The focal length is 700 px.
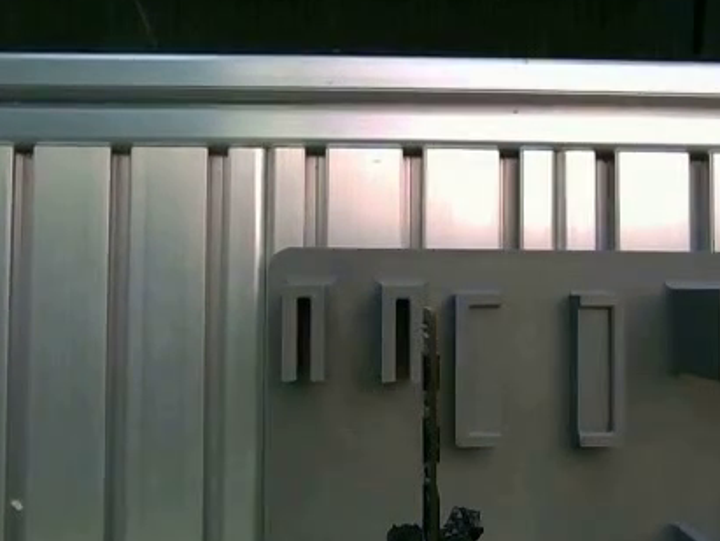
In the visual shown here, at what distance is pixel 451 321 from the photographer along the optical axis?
0.268 m

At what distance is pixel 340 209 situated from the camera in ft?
0.920

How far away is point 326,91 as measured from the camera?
281mm

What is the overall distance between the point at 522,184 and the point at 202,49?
94.4cm

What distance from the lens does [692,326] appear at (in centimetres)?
25.5

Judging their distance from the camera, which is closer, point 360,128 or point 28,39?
point 360,128

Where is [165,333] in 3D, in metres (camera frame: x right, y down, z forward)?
(-0.077, 0.025, 0.280)

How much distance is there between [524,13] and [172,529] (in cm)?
103.8

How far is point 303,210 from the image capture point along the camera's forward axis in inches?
11.08

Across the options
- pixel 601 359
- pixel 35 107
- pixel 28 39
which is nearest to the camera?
pixel 601 359

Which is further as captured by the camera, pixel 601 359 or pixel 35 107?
pixel 35 107

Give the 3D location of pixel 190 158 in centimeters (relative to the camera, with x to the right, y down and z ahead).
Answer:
(-6.8, -4.5, 28.2)

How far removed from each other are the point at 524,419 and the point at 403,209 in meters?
0.096

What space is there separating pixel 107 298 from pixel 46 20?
1.014 metres

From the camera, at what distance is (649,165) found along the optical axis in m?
0.280

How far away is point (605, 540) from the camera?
27.1cm

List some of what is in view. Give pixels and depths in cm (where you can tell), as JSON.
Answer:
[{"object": "tray", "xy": [526, 519], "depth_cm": 27.1}, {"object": "ram", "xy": [430, 394]}]

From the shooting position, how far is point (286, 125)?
0.281 meters
